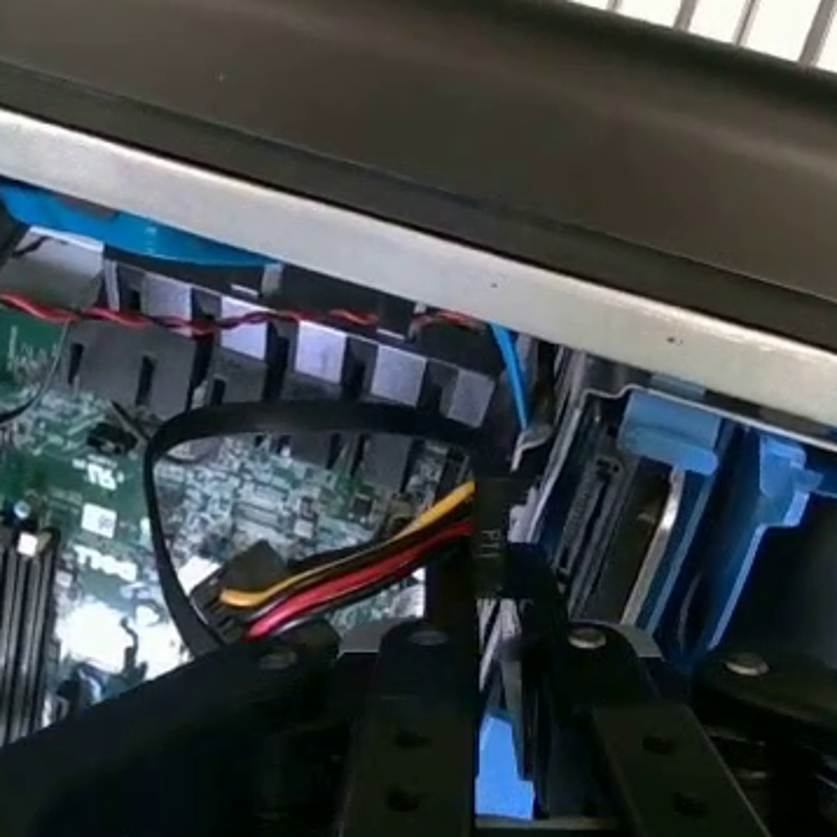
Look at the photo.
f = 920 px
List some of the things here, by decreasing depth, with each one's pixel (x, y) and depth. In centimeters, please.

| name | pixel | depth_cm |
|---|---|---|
| black flat cable | [475, 447] | 22.9 |
| blue plastic latch | [672, 583] | 21.4 |
| blue plastic latch | [658, 426] | 15.9 |

